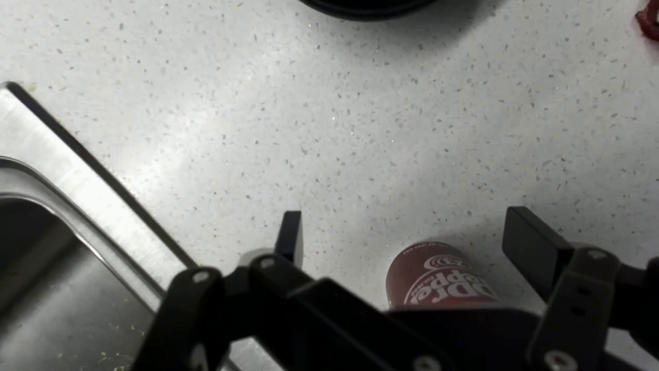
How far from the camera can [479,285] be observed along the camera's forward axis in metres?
0.182

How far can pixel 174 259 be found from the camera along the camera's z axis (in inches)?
9.99

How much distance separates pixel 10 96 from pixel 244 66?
5.86 inches

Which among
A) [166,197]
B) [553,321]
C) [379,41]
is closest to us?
[553,321]

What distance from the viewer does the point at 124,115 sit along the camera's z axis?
242mm

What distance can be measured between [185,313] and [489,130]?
7.94 inches

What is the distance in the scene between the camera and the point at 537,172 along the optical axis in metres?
0.232

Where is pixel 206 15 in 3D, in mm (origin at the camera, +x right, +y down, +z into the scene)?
(-77, -104, 231)

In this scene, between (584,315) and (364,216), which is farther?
(364,216)

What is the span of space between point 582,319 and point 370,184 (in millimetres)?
161

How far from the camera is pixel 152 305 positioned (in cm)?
25.9

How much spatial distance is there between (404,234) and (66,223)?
0.225 metres

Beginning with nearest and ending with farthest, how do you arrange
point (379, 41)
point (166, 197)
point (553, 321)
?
point (553, 321) < point (379, 41) < point (166, 197)

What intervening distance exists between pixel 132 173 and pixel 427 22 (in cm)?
20.9

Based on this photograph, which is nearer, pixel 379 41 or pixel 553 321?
pixel 553 321

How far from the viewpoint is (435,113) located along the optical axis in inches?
9.12

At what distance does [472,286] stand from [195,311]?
13.2cm

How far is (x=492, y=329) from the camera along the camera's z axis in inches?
3.56

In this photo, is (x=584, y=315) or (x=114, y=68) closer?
(x=584, y=315)

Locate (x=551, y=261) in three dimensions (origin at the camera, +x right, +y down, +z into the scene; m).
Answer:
(0.074, 0.025, 0.128)

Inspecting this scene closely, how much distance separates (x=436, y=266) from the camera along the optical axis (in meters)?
0.201

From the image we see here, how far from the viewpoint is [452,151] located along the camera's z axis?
234 mm

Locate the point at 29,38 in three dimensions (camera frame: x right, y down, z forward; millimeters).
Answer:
(-188, -91, 235)
